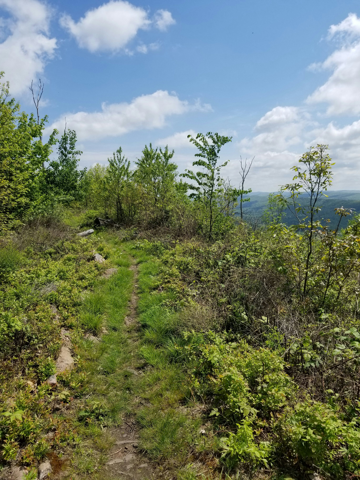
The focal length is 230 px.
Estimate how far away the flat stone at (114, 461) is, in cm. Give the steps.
Edge pixels: (105, 464), (124, 460)
Physical size ≈ 23.8 cm
Apparent size = √((124 − 105)² + (464 − 460)²) = 19 px
Distance = focal length × physical size / apparent size = 230 × 23.8 / 19 = 288.1 cm
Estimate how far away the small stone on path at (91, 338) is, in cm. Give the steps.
Edge pixels: (84, 335), (99, 341)
Physical size ≈ 35.6 cm
Apparent size = √((99 − 84)² + (341 − 335)²) = 16 px
Distance = focal length × physical size / apparent size = 230 × 35.6 / 16 = 511.8 cm
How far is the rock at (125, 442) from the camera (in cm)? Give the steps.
Edge pixels: (115, 441), (138, 443)
Physical size ≈ 30.3 cm
Apparent size = √((138 − 115)² + (443 − 441)²) = 23 px
Distance = focal length × physical size / apparent size = 230 × 30.3 / 23 = 303.0 cm
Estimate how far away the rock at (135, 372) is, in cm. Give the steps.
Edge pixels: (126, 368), (143, 374)
Physical size ≈ 33.5 cm
Apparent size = √((143 − 126)² + (374 − 368)²) = 18 px
Distance = focal length × physical size / apparent size = 230 × 33.5 / 18 = 428.1 cm
